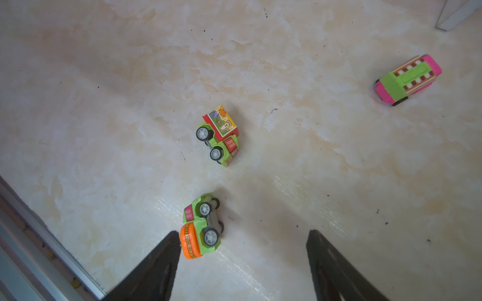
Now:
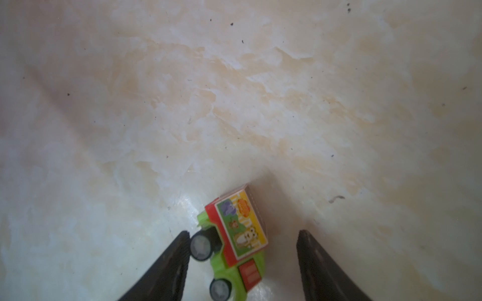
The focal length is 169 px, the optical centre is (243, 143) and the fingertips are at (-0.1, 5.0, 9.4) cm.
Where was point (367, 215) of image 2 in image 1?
[289, 115]
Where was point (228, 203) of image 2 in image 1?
[214, 112]
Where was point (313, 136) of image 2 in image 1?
[257, 82]
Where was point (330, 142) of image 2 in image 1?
[267, 83]
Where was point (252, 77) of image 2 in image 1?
[220, 57]
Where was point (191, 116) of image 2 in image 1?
[186, 84]
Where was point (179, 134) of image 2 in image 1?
[180, 96]
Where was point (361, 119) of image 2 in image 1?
[280, 69]
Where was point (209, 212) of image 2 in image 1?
[205, 119]
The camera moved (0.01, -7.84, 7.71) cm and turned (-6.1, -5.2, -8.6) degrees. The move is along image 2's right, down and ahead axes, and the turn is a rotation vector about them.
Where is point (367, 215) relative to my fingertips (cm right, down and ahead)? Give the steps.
In image 1: (289, 115)
Lens distortion: small, but non-square pixels can throw off triangulation
Depth by eye: about 9.9 cm
Right of the camera: about 7.3 cm
Down from the camera: about 4.0 cm
From the fingertips = (right, down, depth) - fingertips = (7.3, 4.0, 9.9) - (-0.1, 5.0, 9.4) = (7.4, -1.0, 0.5) cm
Between the fingers? no
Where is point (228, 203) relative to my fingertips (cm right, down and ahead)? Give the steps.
In image 1: (214, 112)
Lens distortion: small, but non-square pixels can throw off triangulation
Depth by eye: about 8.8 cm
Right of the camera = (x - centre x) * depth / focal length = (228 - 243) * 8.8 / 169 = -0.8 cm
Down from the camera = (y - centre y) * depth / focal length = (203 - 143) * 8.8 / 169 = 3.1 cm
From the fingertips = (right, down, depth) - fingertips = (-0.8, 3.1, 8.8) - (-0.1, 5.0, 9.4) = (-0.7, -1.9, -0.6) cm
Between the fingers? no
